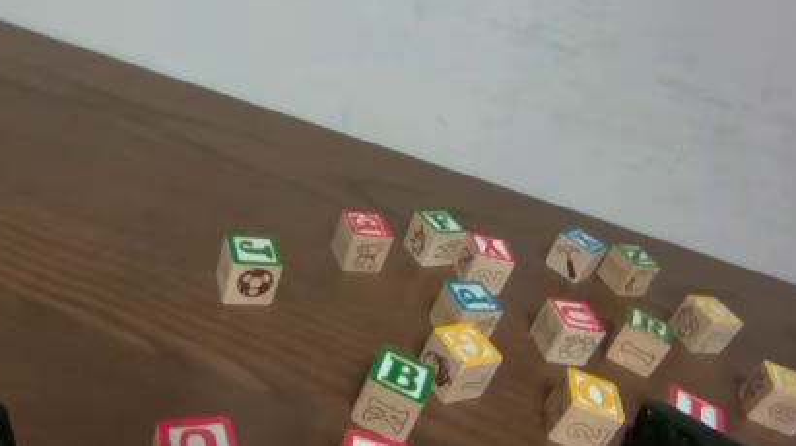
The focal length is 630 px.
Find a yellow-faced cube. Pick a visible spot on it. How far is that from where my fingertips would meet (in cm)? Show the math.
Where the fingertips would meet: at (308, 438), depth ~ 9.5 cm
Yellow-faced cube: at (779, 396), depth ~ 39.7 cm
Forward = object depth - fingertip depth = 39.7 - 9.5 = 30.2 cm
Right of the fingertips ~ 29.7 cm
Down from the fingertips ~ 8.1 cm
Straight-line distance = sqrt(forward**2 + right**2 + down**2) = sqrt(30.2**2 + 29.7**2 + 8.1**2) = 43.1 cm
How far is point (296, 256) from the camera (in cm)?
42.9
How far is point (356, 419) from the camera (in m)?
0.32
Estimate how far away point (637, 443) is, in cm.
9.1
